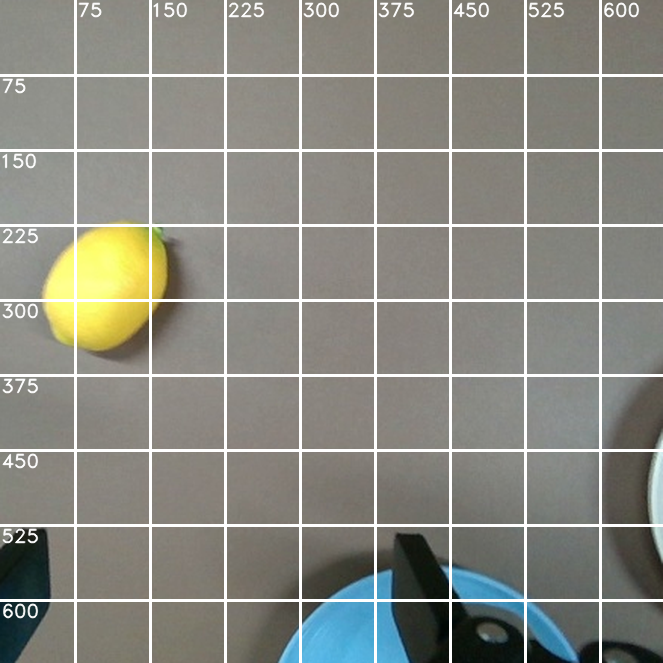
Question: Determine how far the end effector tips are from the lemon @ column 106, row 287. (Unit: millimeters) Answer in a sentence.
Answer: I estimate 211 mm.

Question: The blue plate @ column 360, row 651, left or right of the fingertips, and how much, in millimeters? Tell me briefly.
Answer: Something like 75 mm to the right.

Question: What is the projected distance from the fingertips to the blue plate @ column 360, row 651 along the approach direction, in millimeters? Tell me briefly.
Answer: The blue plate @ column 360, row 651: 193 mm.

